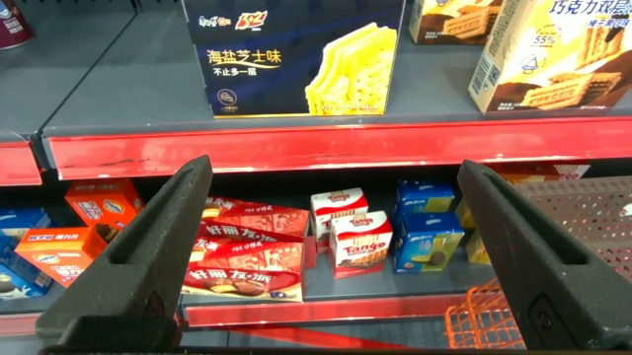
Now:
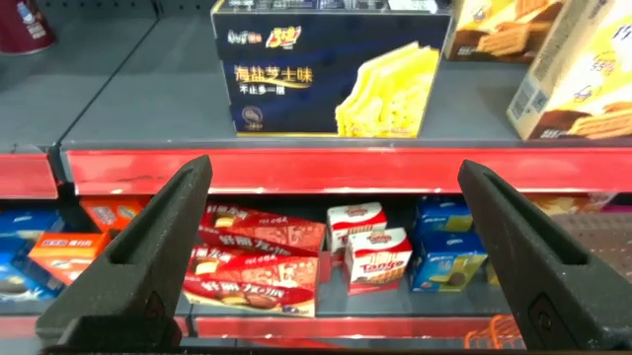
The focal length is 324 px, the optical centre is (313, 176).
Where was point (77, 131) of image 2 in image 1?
[58, 118]
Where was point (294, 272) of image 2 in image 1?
[280, 257]
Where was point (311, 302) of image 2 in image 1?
[298, 286]
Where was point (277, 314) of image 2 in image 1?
[266, 299]
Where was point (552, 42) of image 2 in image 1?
[502, 19]
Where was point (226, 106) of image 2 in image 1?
[201, 88]
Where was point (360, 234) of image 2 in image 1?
[343, 218]
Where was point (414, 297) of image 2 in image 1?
[398, 277]
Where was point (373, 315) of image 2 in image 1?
[359, 295]
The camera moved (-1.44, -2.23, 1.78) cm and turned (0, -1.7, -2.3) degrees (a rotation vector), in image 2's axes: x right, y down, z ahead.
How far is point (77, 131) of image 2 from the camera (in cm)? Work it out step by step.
Match in image 1: (58, 118)
Lens distortion: small
With the camera's turn undone = (58, 118) rotated by (0, 1.7, 2.3) degrees = (76, 110)
Disparity in y = 110 − 131 = -21 px
Pixels from centre = 110 − 176 = -66 px
Depth = (focal length × move down − pixels from centre × move ahead) ÷ disparity = (324 × (-2.23) − (-66) × 1.78) ÷ (-21) = (-722.52 − (-117.48)) ÷ (-21) = -605.04 ÷ (-21) = 28.8 cm
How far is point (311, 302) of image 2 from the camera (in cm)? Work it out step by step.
Match in image 1: (298, 286)
Lens distortion: small
With the camera's turn undone = (298, 286) rotated by (0, 1.7, 2.3) degrees = (303, 285)
Disparity in y = 285 − 302 = -17 px
Pixels from centre = 285 − 176 = 109 px
Depth = (focal length × move down − pixels from centre × move ahead) ÷ disparity = (324 × (-2.23) − 109 × 1.78) ÷ (-17) = (-722.52 − 194.02) ÷ (-17) = -916.54 ÷ (-17) = 53.9 cm
